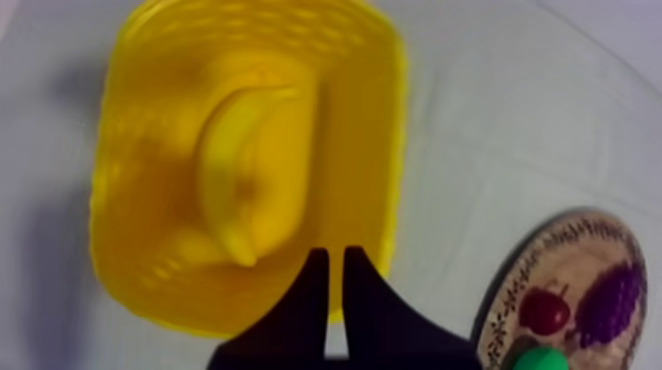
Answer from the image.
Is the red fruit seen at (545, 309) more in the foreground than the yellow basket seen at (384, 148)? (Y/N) N.
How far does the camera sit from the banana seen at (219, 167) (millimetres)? Around 321 millimetres.
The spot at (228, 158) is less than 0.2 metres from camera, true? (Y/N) N.
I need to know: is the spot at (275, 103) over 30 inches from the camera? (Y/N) N.
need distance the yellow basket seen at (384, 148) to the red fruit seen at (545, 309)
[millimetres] Around 263 millimetres.
